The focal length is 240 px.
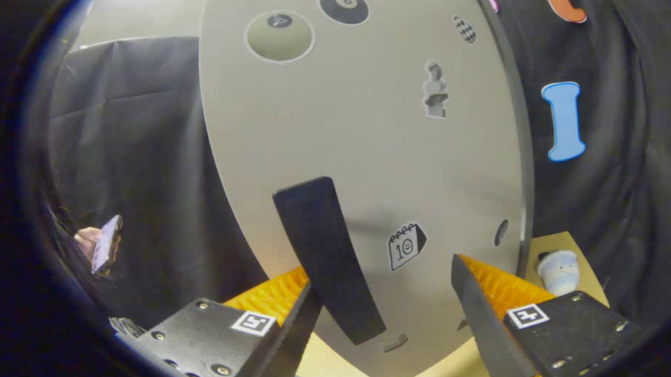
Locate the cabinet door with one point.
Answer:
(354, 128)

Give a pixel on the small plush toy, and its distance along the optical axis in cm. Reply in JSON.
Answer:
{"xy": [559, 271], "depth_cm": 44.4}

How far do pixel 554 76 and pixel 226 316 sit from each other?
1019 millimetres

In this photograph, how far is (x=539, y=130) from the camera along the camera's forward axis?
61.5 cm

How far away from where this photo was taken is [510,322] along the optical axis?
0.060 meters

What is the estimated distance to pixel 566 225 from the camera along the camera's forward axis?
27.58 inches

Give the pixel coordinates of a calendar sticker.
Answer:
(405, 246)

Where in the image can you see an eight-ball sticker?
(343, 6)

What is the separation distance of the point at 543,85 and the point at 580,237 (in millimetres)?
853

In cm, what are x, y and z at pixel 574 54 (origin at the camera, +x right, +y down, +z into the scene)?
(81.5, -54.2, 39.0)

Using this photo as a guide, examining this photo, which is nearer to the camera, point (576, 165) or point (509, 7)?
point (509, 7)

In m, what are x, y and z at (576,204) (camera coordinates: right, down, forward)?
(0.994, 0.114, 0.635)

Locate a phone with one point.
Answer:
(105, 244)

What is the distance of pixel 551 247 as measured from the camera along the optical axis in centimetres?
68.8

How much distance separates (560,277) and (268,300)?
2.528 ft

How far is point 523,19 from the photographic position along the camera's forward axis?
1.424 feet

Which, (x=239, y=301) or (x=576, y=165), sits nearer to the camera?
(x=239, y=301)

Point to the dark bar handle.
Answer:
[324, 246]

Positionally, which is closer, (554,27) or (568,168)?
(554,27)

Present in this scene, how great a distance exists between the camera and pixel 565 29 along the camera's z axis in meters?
0.355

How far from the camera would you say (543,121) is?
0.590 m

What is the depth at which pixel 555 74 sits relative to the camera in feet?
1.566
